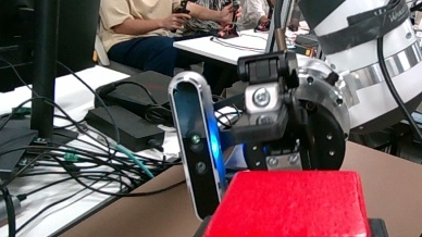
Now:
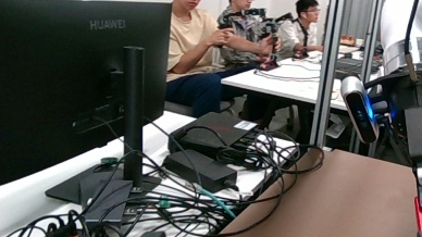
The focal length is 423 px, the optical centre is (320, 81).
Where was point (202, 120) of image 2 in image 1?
[138, 77]
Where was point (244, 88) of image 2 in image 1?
[197, 54]
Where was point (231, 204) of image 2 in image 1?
[151, 165]
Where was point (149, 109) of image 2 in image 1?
[71, 58]
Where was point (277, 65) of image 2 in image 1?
[237, 35]
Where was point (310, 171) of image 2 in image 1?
hidden
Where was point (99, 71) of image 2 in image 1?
[5, 5]
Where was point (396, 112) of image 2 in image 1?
moved
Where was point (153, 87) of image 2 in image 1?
[78, 34]
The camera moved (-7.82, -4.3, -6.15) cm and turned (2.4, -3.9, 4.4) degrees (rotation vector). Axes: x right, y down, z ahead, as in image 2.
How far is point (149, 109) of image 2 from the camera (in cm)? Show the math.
In image 1: (71, 58)
Lens distortion: small
Without the rotation = (71, 58) rotated by (-2.4, 3.9, -4.4) degrees = (108, 94)
Parallax in x = 108 - 149 = -41 px
Pixels from centre = 108 - 320 = -212 px
Depth = (focal length * move right - pixels from centre * move ahead) / parallax = (423 * (-7.82) - (-212) * (-6.15)) / (-41) = (-3307.86 - 1303.8) / (-41) = -4611.66 / (-41) = 112.5 cm
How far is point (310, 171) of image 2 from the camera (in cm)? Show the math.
In image 1: hidden, so can't triangulate
Depth by eye: about 121.7 cm
